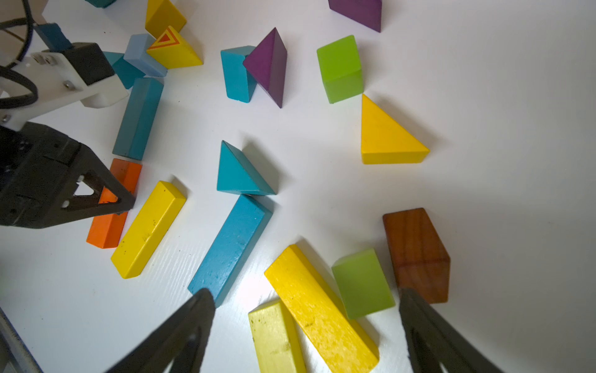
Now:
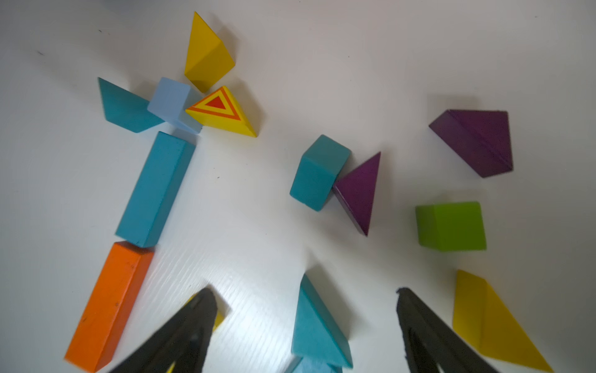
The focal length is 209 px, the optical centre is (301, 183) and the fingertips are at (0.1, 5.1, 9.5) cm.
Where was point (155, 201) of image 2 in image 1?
[135, 124]
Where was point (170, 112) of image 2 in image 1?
[136, 54]
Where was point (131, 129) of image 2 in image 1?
[124, 87]
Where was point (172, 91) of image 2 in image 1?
[137, 41]
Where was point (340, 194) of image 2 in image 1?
[249, 71]
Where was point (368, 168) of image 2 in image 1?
[266, 44]
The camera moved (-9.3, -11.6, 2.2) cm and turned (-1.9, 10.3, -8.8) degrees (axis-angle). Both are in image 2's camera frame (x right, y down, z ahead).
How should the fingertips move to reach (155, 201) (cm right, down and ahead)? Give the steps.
In image 1: (135, 124)
Lens distortion: small
Corrected for the turn = (135, 124) rotated by (1.9, -10.3, 8.8) degrees = (75, 72)
Shift in y = 72 - 201 = -129 px
Pixels from centre = 72 - 183 = -111 px
Depth = (focal length · move down - pixels from centre · move ahead) / shift = (209 · (-11.6) - (-111) · 2.2) / (-129) = (-2424.4 - (-244.2)) / (-129) = -2180.2 / (-129) = 16.9 cm
Right of the camera = (x - centre x) · depth / focal length = (155 - 301) · 16.9 / 209 = -11.8 cm
Down from the camera = (y - centre y) · depth / focal length = (201 - 183) · 16.9 / 209 = 1.5 cm
Offset = (right, down, depth) - fingertips = (-11.8, 1.5, 16.9) - (0.1, 5.1, 9.5) = (-11.9, -3.6, 7.4) cm
Between the fingers? no
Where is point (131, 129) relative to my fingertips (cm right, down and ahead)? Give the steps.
In image 1: (124, 87)
Lens distortion: small
Corrected for the turn = (124, 87) rotated by (1.9, -10.3, 8.8) degrees = (65, 24)
Shift in y = 24 - 129 = -105 px
Pixels from centre = 24 - 183 = -159 px
Depth = (focal length · move down - pixels from centre · move ahead) / shift = (209 · (-11.6) - (-159) · 2.2) / (-105) = (-2424.4 - (-349.8)) / (-105) = -2074.6 / (-105) = 19.8 cm
Right of the camera ≈ -16.2 cm
Down from the camera ≈ -4.8 cm
Offset = (right, down, depth) - fingertips = (-16.2, -4.8, 19.8) - (0.1, 5.1, 9.5) = (-16.3, -9.9, 10.3) cm
Between the fingers? no
